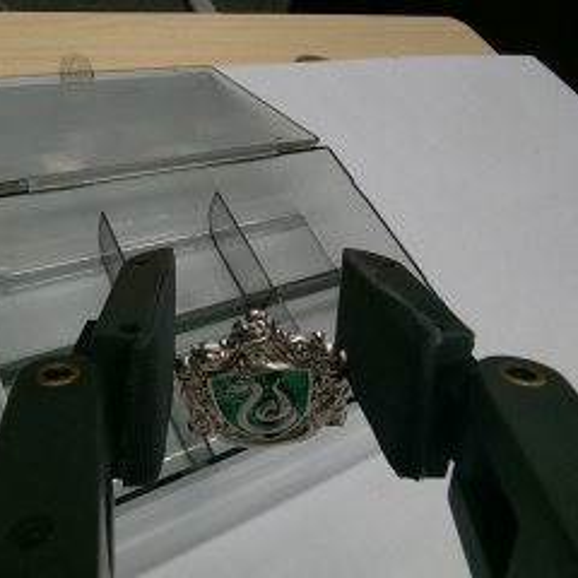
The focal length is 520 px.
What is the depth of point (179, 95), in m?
0.316
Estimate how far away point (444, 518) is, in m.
0.223
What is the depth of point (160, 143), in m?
0.280
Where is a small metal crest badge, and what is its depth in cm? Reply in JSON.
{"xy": [266, 388], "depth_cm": 9.9}
